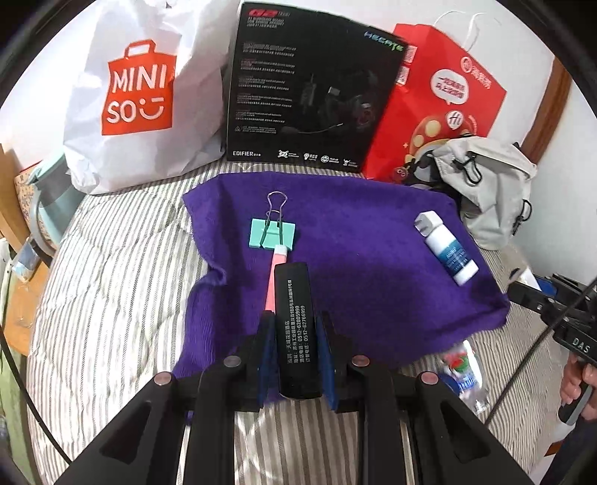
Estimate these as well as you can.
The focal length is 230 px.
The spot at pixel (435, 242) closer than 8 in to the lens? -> No.
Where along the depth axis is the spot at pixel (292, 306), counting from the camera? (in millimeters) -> Roughly 121 mm.
